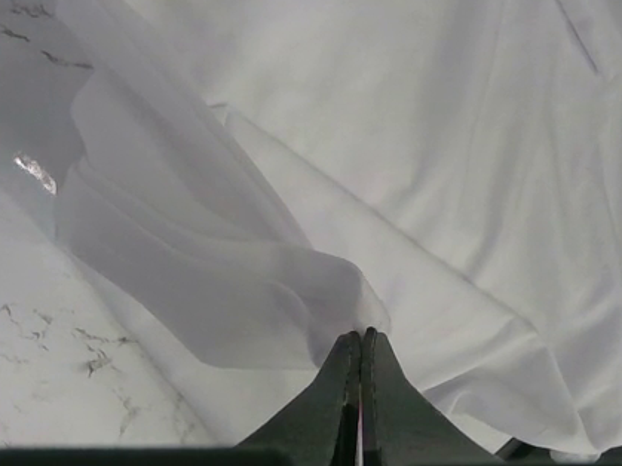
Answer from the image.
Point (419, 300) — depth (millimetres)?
338 millimetres
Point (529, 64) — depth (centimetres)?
30.7 centimetres
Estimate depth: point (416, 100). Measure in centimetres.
29.0 centimetres
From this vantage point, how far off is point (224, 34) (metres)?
0.247 metres
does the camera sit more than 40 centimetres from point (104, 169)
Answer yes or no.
no
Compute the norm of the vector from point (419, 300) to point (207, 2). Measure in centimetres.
19.4 centimetres
